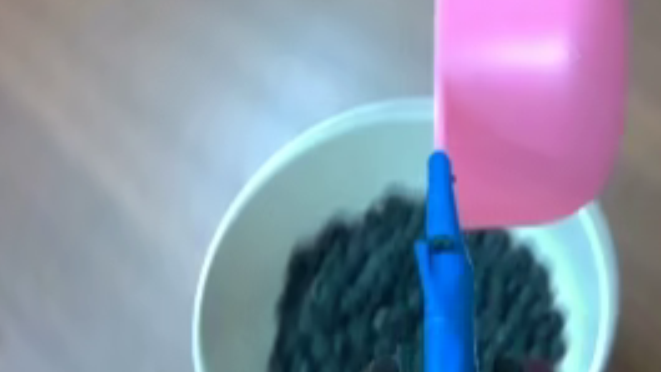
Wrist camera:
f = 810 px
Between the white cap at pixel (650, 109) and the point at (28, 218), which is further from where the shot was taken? Not in the image.
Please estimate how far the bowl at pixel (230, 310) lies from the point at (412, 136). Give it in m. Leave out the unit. 0.108
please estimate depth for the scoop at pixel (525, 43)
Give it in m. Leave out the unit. 0.131
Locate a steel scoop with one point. Not in view.
